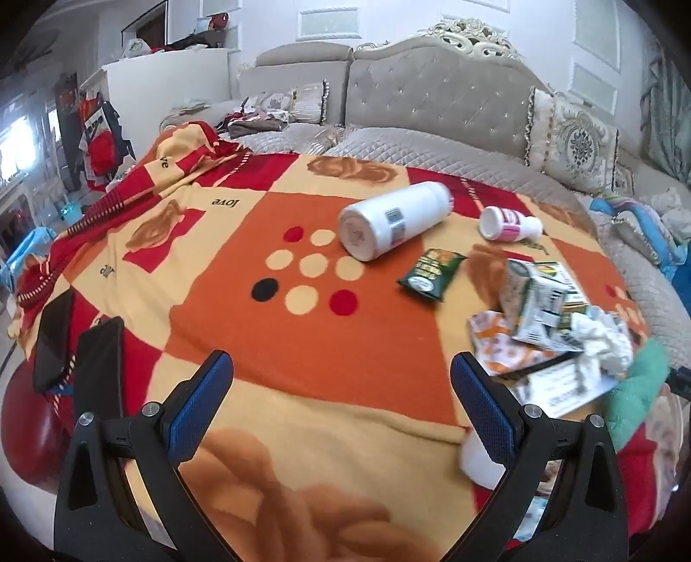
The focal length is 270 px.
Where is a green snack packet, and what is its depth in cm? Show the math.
Position in the image: (430, 276)
Edge pixels: (415, 261), (451, 280)
Size in pixels = √((451 − 415)² + (280 − 261)²) = 41 px
Actual size ≈ 4.2 cm
Distance from the camera = focal length × actual size / size in pixels = 270 × 4.2 / 41 = 27.7 cm
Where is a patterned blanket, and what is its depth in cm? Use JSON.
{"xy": [327, 453], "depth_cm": 15.3}
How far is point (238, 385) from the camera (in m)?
0.187
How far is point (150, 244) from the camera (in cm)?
32.2
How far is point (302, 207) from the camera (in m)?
0.390
